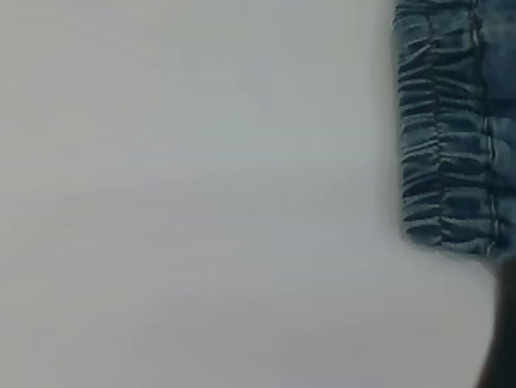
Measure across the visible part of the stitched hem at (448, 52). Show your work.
Physical size ≈ 4.3 cm
Opposite edges: (397, 56), (481, 51)
Size in pixels = √((481 - 397)² + (56 - 51)²) = 84 px
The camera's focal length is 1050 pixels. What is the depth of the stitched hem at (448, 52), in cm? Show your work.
Distance from the camera = focal length × physical size / size in pixels = 1050 × 4.3 / 84 = 53.8 cm
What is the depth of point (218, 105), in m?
0.532
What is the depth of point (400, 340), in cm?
45.8
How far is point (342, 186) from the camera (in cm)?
50.4
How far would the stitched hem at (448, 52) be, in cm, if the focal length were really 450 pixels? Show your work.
Distance from the camera = focal length × physical size / size in pixels = 450 × 4.3 / 84 = 23.0 cm
